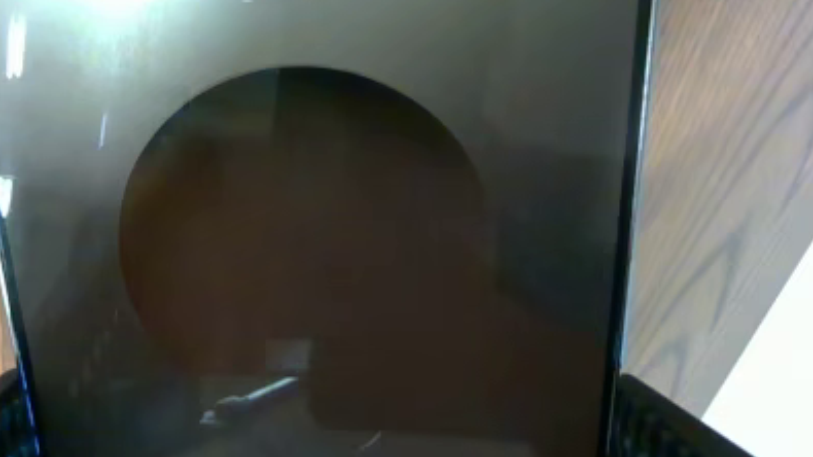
hand lined up w/ the phone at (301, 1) to within 40 mm? Write 1 for yes and 0 for no.
0
Checking: how far is the phone from my camera right now? A rough figure will do.
Roughly 73 mm.
